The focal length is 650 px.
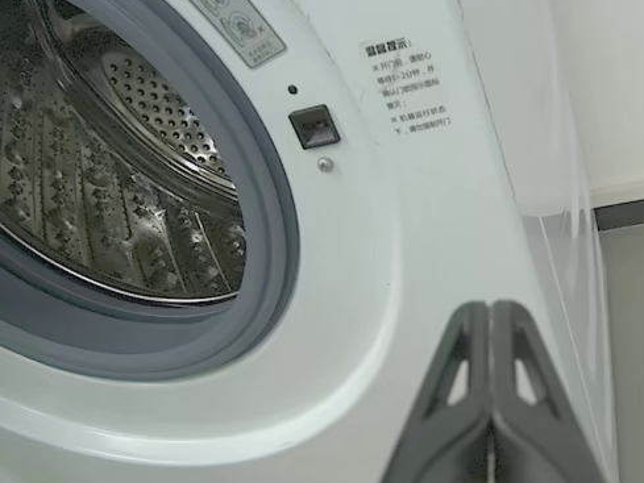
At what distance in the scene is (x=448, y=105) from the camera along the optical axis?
0.32 metres

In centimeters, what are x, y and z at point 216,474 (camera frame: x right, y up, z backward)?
(-8.7, -19.5, -56.9)

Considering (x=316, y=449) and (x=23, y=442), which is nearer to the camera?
(x=316, y=449)

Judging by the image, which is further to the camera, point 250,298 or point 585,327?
point 585,327

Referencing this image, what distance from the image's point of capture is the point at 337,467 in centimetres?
51.9

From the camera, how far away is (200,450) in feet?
1.87

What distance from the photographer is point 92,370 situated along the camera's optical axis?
22.17 inches

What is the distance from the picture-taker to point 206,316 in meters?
0.58

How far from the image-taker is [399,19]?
301mm

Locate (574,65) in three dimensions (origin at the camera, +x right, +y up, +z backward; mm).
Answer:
(339, 245, -855)

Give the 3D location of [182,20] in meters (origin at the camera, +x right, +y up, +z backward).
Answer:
(-0.069, 0.112, -0.364)

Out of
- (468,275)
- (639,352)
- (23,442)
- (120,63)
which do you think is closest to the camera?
(468,275)

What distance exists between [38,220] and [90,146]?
17.8 cm

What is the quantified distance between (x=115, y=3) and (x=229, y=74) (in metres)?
0.06

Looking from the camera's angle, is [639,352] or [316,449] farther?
[639,352]

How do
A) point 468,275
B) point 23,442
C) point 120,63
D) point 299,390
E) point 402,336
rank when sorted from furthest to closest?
point 120,63 > point 23,442 > point 299,390 > point 402,336 > point 468,275

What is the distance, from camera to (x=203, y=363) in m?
0.52

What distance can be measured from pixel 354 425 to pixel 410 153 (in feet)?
0.76

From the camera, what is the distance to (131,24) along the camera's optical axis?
0.37 m

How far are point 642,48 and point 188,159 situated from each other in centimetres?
61.4

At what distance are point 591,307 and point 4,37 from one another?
0.64 metres

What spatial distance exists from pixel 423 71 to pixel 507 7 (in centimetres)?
14.5

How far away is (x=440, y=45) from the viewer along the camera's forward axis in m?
0.30
